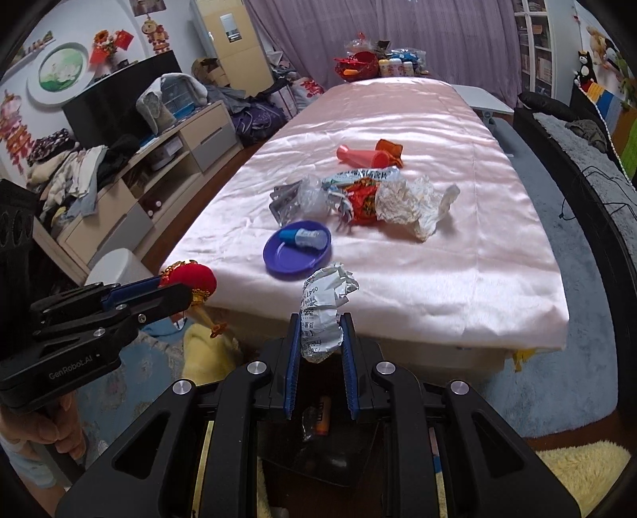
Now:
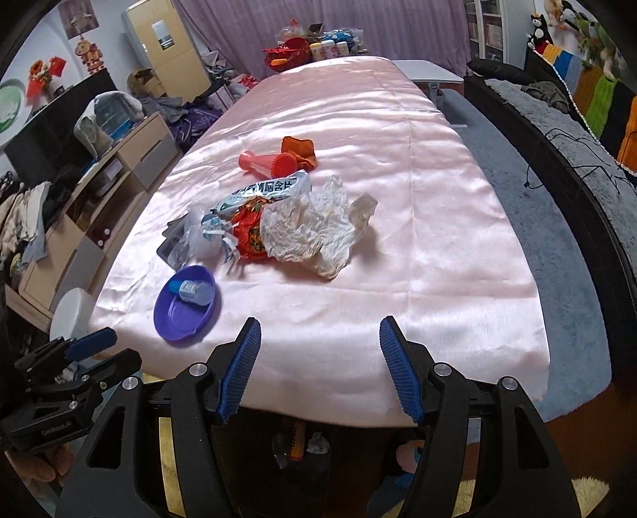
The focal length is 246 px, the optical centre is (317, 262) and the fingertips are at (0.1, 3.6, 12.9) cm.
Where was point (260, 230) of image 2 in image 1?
[375, 199]
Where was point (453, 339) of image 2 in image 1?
[504, 286]
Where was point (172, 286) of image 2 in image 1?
[283, 234]
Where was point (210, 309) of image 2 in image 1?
[326, 252]
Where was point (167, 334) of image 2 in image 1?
[277, 269]
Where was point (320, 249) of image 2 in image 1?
[418, 218]
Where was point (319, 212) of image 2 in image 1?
[414, 196]
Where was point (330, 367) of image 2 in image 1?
[426, 295]
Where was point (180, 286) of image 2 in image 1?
[297, 232]
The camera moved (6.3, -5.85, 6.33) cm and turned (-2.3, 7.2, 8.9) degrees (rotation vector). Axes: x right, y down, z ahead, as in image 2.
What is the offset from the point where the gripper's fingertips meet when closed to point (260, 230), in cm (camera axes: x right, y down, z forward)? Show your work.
Same point in image 1: (375, 199)
Lens distortion: small
With the camera's turn undone = (375, 199) rotated by (2.3, -7.2, -8.9) degrees = (333, 184)
Shift in x = 333 − 260 = 73 px
Pixels from centre = 333 − 317 = 16 px
Depth = (focal length × move right − pixels from centre × move ahead) / shift = (246 × 6.3 − 16 × 6.33) / 73 = (1549.8 − 101.28) / 73 = 1448.52 / 73 = 19.8 cm
Right of the camera ≈ -4.8 cm
Down from the camera ≈ -2.6 cm
Offset = (right, down, depth) − fingertips = (-4.8, -2.6, 19.8) − (0.1, 3.6, 12.9) = (-4.9, -6.2, 6.9) cm
Between the fingers? no
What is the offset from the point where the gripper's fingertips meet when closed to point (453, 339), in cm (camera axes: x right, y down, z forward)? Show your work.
Same point in image 1: (504, 286)
Lens distortion: too large to triangulate
Depth ≈ 13.2 cm
Right of the camera ≈ 8.6 cm
Down from the camera ≈ 4.8 cm
Offset = (right, down, depth) − fingertips = (8.6, 4.8, 13.2) − (0.1, 3.6, 12.9) = (8.5, 1.2, 0.3) cm
Between the fingers? no
